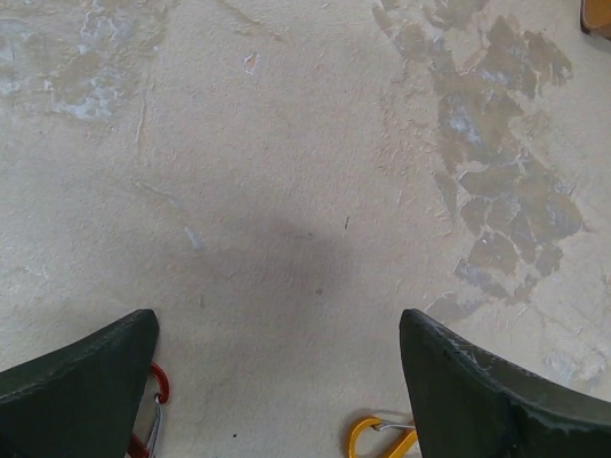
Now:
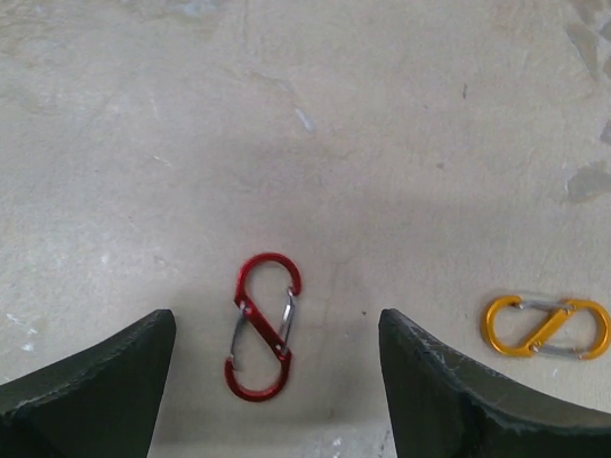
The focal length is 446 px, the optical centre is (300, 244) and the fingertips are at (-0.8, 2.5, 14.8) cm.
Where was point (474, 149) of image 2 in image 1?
[351, 277]
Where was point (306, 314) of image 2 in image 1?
[176, 438]
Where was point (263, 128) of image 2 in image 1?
[148, 243]
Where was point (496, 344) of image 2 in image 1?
out of view
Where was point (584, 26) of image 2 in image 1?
[448, 175]
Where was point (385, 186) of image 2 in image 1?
[266, 309]
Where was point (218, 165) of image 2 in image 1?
[95, 279]
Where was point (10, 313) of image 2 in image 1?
out of view
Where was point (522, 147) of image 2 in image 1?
[392, 278]
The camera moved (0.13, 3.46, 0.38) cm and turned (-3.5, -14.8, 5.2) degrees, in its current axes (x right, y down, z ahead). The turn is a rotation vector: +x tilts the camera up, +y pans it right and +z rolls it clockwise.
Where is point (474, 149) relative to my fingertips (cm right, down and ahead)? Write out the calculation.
In image 1: (351, 277)
Lens distortion: small
Corrected for the turn = (351, 277) rotated by (3.5, 14.8, -5.2) degrees = (475, 240)
Disparity in y = 240 - 149 = 91 px
Pixels from centre = 240 - 244 = -4 px
Depth = (focal length * move down - pixels from centre * move ahead) / disparity = (446 * 3.46 - (-4) * 0.38) / 91 = (1543.16 - (-1.52)) / 91 = 1544.68 / 91 = 17.0 cm
Right of the camera = (x - centre x) * depth / focal length = (474 - 300) * 17.0 / 446 = 6.6 cm
Down from the camera = (y - centre y) * depth / focal length = (149 - 244) * 17.0 / 446 = -3.6 cm
Offset = (right, down, depth) - fingertips = (6.6, -3.6, 17.0) - (-0.8, 2.5, 14.8) = (7.4, -6.1, 2.2) cm
If I closed now, would that point be between the fingertips? no
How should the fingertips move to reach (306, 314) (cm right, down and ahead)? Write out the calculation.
In image 1: (176, 438)
Lens distortion: small
Corrected for the turn = (176, 438) rotated by (3.5, 14.8, -5.2) degrees = (311, 406)
Disparity in y = 406 - 314 = 92 px
Pixels from centre = 406 - 244 = 162 px
Depth = (focal length * move down - pixels from centre * move ahead) / disparity = (446 * 3.46 - 162 * 0.38) / 92 = (1543.16 - 61.56) / 92 = 1481.6 / 92 = 16.1 cm
Right of the camera = (x - centre x) * depth / focal length = (306 - 300) * 16.1 / 446 = 0.2 cm
Down from the camera = (y - centre y) * depth / focal length = (314 - 244) * 16.1 / 446 = 2.5 cm
Offset = (right, down, depth) - fingertips = (0.2, 2.5, 16.1) - (-0.8, 2.5, 14.8) = (1.0, 0.0, 1.3) cm
If I closed now, would that point be between the fingertips? maybe
